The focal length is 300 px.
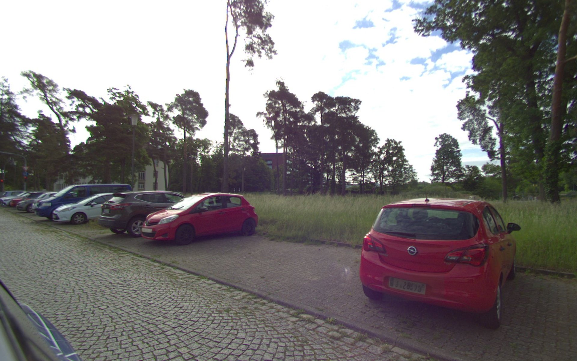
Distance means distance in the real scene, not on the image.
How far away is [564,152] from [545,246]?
20890 millimetres

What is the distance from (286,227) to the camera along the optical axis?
10.6 metres

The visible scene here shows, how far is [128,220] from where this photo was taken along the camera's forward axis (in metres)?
10.1

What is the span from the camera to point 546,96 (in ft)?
70.3

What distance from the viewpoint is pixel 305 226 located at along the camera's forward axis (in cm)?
1028

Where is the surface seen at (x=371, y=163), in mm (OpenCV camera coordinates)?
(15751, -2771, 54142)

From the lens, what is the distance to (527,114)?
2109 centimetres

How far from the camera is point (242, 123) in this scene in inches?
3142

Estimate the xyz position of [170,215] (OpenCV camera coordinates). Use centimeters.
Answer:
(-330, 102, 871)

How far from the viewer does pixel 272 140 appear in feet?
187

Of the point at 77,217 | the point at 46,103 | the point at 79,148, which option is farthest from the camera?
the point at 46,103

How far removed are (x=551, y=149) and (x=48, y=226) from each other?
29162 millimetres

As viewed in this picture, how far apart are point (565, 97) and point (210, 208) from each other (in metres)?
23.0

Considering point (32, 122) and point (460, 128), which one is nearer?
point (460, 128)

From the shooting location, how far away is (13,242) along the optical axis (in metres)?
8.86

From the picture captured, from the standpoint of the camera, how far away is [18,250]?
749cm

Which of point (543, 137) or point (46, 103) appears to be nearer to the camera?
point (543, 137)

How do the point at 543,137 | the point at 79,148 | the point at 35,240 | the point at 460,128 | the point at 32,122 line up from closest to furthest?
the point at 35,240, the point at 543,137, the point at 79,148, the point at 460,128, the point at 32,122

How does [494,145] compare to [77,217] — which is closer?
[77,217]

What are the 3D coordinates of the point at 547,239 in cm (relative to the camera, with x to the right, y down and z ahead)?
(558, 124, 636)

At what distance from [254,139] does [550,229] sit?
72.6 m

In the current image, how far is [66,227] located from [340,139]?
5140 centimetres

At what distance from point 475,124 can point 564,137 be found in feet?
78.1
